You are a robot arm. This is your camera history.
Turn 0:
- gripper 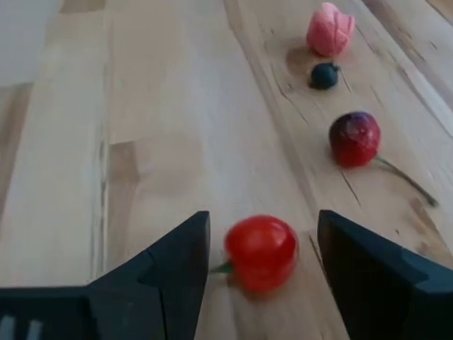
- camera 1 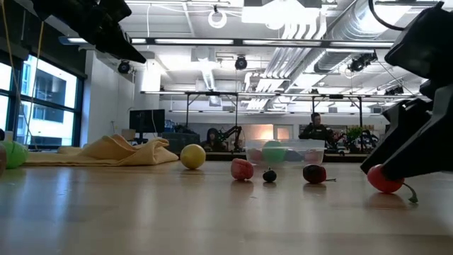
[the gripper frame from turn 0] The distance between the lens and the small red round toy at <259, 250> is 0.10 m.
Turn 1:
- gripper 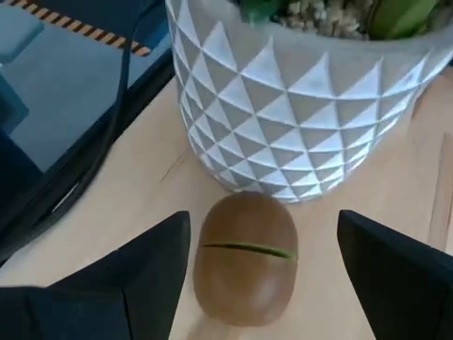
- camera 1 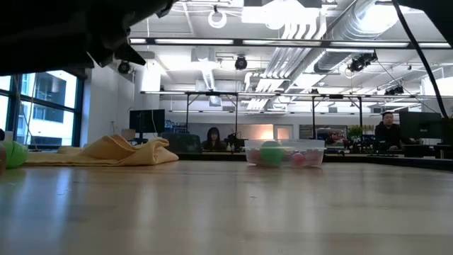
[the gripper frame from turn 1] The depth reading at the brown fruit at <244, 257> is 0.14 m.
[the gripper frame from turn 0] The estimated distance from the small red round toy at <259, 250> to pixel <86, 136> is 0.11 m.
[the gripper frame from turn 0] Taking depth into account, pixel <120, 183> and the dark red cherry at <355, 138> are 0.11 m apart.
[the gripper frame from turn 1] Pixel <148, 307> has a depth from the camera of 0.07 m.
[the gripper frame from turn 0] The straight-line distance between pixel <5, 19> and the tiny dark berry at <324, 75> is 0.23 m.
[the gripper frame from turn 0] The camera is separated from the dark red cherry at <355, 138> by 0.13 m.
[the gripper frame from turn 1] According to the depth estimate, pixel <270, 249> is 0.14 m from the camera.
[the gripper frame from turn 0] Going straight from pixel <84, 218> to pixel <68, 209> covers 0.01 m.
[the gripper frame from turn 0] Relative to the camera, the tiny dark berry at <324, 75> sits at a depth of 0.16 m.
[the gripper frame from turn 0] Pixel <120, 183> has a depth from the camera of 0.14 m.
